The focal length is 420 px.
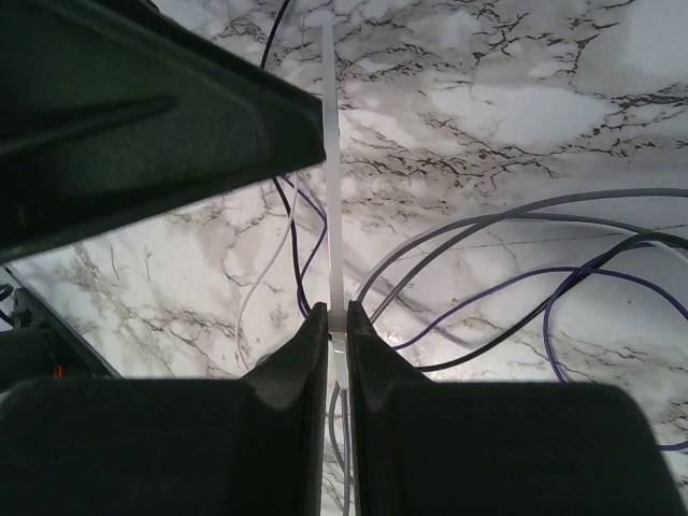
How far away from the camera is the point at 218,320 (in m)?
0.306

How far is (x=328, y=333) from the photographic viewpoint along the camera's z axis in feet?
0.373

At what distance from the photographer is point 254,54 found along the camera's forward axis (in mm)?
263

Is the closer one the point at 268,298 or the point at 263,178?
the point at 263,178

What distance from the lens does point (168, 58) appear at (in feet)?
0.306

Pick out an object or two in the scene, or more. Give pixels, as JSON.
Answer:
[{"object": "zip tie", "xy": [332, 161]}]

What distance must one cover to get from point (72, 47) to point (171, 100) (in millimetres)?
22

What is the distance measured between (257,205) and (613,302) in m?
0.203

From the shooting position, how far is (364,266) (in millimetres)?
232

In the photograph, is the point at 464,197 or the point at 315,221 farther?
the point at 315,221

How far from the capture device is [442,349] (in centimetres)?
21.1

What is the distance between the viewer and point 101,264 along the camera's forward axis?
0.395 meters

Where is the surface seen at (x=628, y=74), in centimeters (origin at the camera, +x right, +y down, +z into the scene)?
(10.7, -7.1, 15.9)

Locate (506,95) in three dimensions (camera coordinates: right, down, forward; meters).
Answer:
(0.070, -0.072, 0.183)

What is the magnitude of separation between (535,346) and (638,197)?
0.073 meters

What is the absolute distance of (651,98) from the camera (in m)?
0.155

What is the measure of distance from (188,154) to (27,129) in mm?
34

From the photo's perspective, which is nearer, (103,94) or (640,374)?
(103,94)
